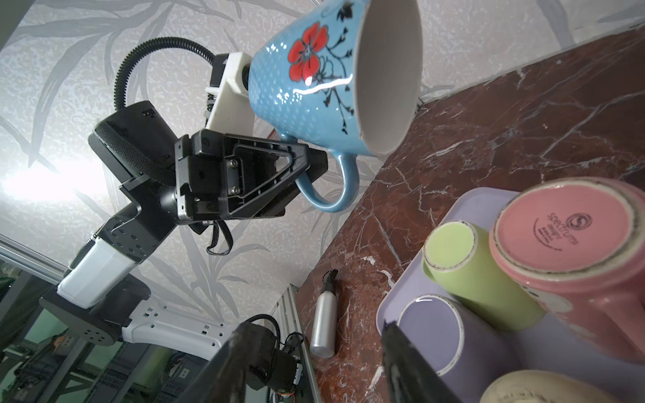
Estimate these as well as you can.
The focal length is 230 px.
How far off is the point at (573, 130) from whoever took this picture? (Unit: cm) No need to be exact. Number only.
30
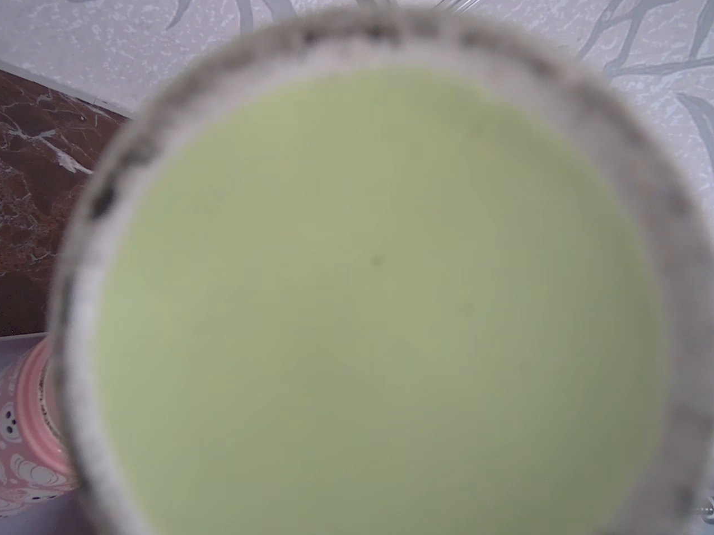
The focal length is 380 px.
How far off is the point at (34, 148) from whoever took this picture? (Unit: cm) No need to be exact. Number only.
36
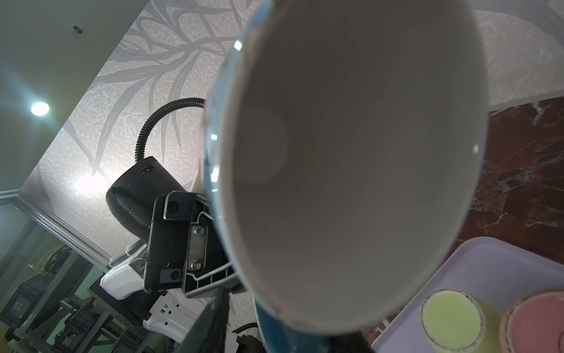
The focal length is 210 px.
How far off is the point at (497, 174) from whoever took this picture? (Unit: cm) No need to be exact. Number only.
39
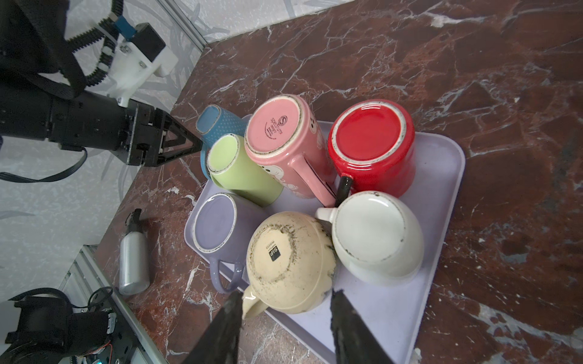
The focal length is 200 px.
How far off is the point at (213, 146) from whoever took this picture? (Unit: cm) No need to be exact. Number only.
29
